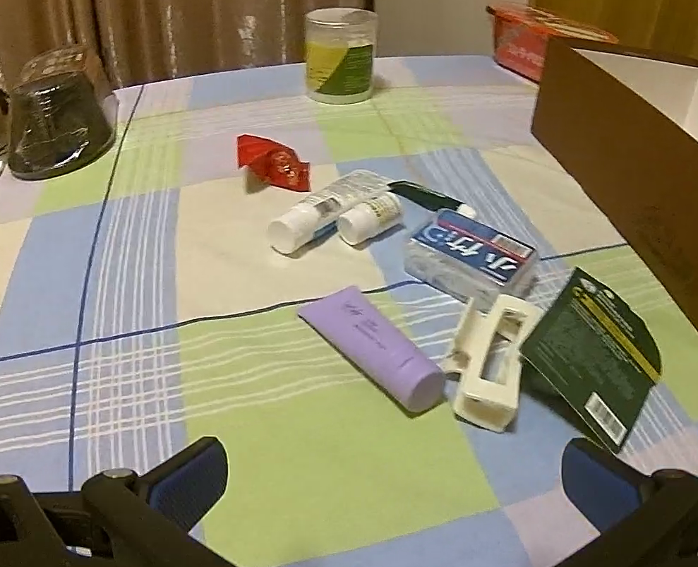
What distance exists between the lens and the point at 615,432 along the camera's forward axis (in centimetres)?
26.2

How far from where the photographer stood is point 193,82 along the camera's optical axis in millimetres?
635

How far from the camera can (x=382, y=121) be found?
1.799 feet

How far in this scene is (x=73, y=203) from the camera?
437 millimetres

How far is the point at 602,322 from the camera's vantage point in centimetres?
30.2

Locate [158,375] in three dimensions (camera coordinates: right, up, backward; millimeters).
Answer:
(-116, -54, -300)

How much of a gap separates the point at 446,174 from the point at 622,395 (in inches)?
10.49

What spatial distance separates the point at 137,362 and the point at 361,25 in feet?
1.398

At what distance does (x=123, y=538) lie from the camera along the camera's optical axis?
0.072m

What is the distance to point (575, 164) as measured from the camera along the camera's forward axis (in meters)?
0.471

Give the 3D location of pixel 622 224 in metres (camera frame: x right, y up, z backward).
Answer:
(0.234, 0.054, -0.408)

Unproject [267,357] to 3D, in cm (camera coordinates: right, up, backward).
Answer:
(-4.9, -4.4, -31.2)

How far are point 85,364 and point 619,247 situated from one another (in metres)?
0.415

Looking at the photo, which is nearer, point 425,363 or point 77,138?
point 425,363

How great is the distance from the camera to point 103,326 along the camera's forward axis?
0.329 meters

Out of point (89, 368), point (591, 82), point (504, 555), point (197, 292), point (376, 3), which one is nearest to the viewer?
point (504, 555)

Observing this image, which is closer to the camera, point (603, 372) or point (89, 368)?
point (603, 372)

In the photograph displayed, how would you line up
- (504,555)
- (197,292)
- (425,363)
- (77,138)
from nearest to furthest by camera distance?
1. (504,555)
2. (425,363)
3. (197,292)
4. (77,138)

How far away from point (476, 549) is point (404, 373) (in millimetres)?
99

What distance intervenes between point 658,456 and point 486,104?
1.535ft

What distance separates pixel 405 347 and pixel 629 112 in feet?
0.913

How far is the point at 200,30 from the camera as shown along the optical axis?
1391 millimetres

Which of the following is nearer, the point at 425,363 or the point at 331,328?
the point at 425,363
